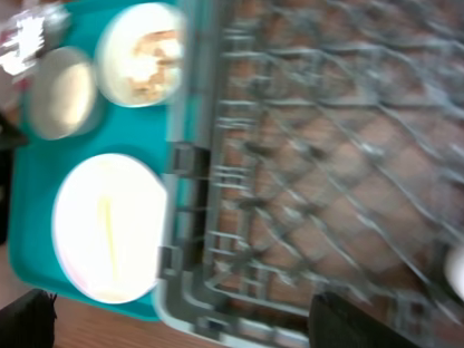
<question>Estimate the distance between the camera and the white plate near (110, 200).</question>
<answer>~47.2cm.</answer>
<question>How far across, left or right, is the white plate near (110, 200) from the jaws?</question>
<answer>9.3cm left.</answer>
